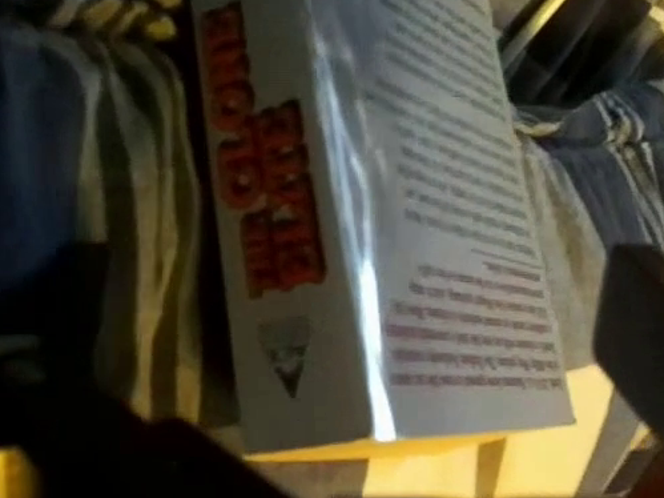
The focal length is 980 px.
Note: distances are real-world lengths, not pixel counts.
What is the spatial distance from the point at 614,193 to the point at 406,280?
228 mm

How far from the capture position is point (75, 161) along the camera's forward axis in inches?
6.00

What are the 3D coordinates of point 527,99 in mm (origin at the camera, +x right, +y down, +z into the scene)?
(96, -76, 508)

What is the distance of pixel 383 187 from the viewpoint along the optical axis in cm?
18.7

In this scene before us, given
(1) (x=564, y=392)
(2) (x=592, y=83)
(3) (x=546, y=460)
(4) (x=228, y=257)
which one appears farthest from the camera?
(2) (x=592, y=83)

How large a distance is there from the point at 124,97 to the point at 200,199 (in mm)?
25

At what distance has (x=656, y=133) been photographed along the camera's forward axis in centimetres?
46.2

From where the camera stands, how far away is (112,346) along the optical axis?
0.515 feet

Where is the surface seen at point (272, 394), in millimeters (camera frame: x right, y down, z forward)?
(-11, 25, 168)

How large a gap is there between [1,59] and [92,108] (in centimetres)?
2.0

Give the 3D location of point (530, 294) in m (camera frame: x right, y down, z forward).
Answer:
(0.045, 0.010, 0.241)

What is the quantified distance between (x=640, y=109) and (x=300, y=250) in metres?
0.320

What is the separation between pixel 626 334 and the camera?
16.4cm

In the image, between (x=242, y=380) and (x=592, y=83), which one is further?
(x=592, y=83)

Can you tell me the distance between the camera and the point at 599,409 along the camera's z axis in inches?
13.88

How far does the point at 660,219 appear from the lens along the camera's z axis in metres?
0.429

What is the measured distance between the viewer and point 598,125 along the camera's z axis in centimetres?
41.0

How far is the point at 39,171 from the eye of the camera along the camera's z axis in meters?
0.144

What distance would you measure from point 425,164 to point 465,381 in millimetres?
44

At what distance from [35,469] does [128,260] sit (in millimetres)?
63

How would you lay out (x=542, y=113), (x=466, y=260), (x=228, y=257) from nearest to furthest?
(x=228, y=257) < (x=466, y=260) < (x=542, y=113)

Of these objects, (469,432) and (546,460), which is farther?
(546,460)

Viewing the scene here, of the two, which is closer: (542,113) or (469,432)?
(469,432)
